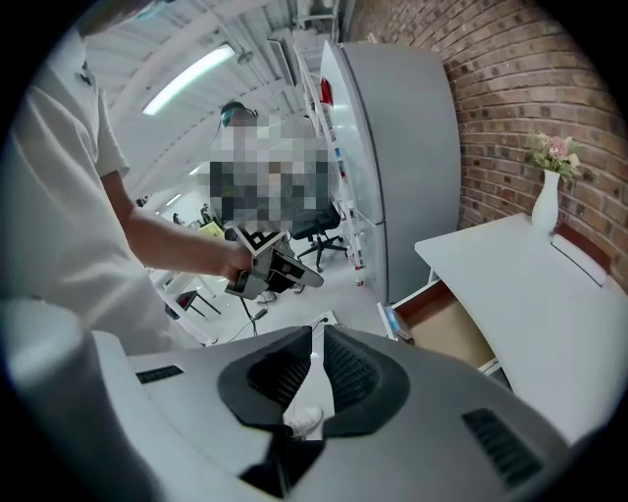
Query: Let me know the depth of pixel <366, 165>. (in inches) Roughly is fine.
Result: Approximately 23 inches
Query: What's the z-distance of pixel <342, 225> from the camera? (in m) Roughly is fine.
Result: Approximately 2.38 metres
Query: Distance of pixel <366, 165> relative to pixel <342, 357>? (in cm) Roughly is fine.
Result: Approximately 71 centimetres
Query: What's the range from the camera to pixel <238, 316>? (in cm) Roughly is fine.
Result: Approximately 152 centimetres
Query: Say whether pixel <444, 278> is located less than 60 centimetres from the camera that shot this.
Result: Yes
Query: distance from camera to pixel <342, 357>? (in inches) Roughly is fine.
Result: Approximately 3 inches
